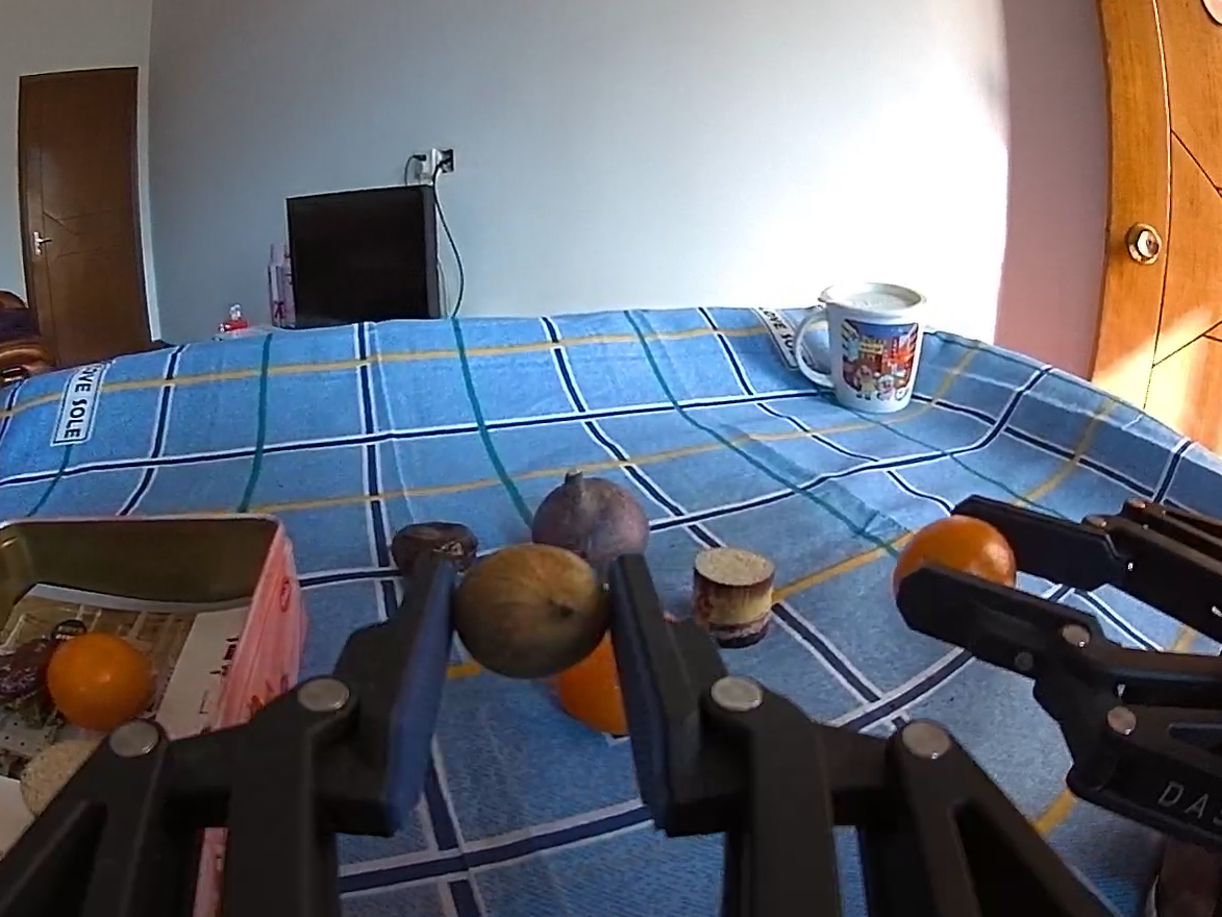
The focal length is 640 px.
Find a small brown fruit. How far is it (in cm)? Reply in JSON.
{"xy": [532, 610], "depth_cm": 11.0}
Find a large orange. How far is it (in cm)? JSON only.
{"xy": [590, 690], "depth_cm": 18.1}
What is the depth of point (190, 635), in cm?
22.5
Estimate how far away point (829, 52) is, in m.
1.025
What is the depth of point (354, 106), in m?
1.996
